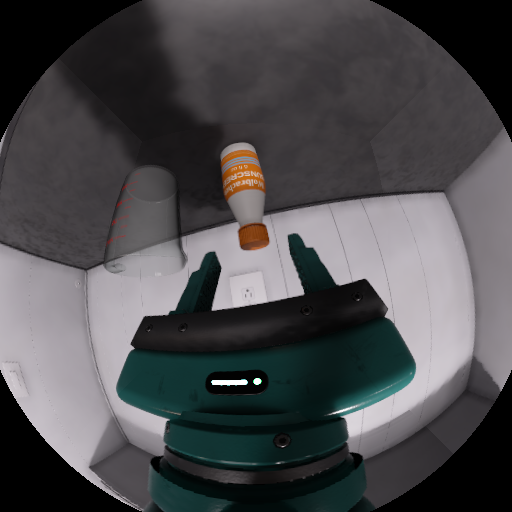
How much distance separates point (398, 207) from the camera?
1.197 feet

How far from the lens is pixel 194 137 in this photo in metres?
0.17

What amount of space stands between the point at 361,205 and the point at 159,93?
0.49 meters

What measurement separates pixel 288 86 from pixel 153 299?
0.54 meters

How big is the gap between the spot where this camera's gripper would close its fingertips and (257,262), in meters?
0.24

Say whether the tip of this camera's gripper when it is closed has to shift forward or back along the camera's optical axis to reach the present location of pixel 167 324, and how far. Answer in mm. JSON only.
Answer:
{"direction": "back", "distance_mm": 88}

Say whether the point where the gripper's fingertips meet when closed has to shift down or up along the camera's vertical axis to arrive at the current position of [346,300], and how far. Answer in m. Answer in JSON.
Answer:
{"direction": "down", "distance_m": 0.020}

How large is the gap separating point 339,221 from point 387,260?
0.544ft

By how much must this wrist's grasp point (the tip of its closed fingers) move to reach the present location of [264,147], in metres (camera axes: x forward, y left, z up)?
(0.062, -0.016, 0.157)

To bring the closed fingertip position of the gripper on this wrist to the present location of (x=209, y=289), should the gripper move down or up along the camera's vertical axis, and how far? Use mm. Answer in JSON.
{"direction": "down", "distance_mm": 28}

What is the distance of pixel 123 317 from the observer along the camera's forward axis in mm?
413

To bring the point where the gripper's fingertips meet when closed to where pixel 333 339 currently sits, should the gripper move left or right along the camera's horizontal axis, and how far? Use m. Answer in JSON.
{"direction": "right", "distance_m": 0.027}

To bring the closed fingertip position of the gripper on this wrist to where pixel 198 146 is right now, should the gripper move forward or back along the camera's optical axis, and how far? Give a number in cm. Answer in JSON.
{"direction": "forward", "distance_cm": 3.7}

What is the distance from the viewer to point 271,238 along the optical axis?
0.40m

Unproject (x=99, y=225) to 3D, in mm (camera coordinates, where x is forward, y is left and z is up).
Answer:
(276, 375, 73)

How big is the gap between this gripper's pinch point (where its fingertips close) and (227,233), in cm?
28.1

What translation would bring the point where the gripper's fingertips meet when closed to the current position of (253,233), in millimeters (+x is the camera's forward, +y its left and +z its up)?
(12, 0, 18)

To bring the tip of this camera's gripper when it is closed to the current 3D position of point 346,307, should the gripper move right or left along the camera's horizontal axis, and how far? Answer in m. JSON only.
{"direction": "right", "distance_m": 0.035}

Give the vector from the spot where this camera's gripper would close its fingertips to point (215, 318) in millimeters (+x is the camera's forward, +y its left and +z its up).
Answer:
(-89, 13, -29)

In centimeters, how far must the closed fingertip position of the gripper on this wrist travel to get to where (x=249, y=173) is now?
9.6
